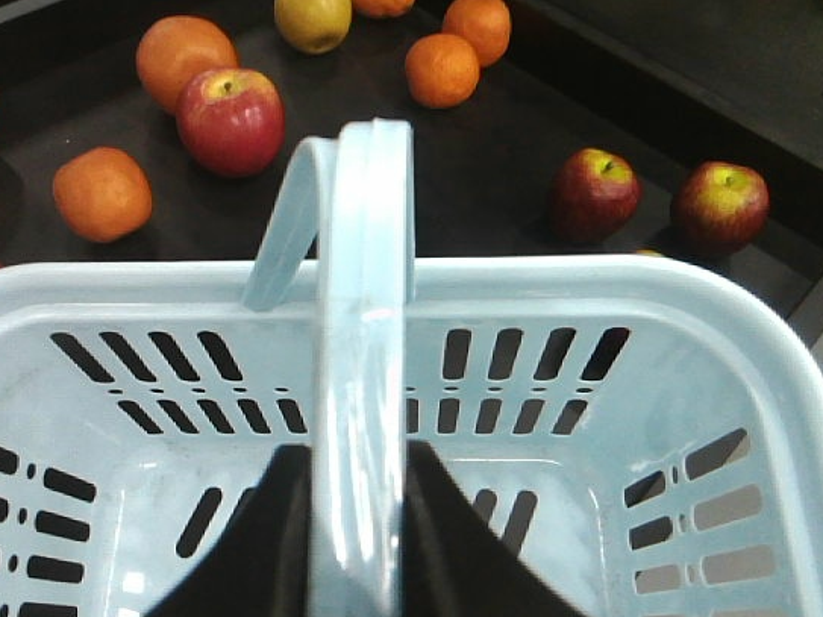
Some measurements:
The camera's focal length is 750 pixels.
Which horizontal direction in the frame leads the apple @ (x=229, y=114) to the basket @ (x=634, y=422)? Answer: right
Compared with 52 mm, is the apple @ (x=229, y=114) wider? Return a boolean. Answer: true
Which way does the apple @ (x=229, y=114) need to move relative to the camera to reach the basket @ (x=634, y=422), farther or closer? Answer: closer
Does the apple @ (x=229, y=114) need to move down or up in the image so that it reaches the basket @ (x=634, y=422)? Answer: down
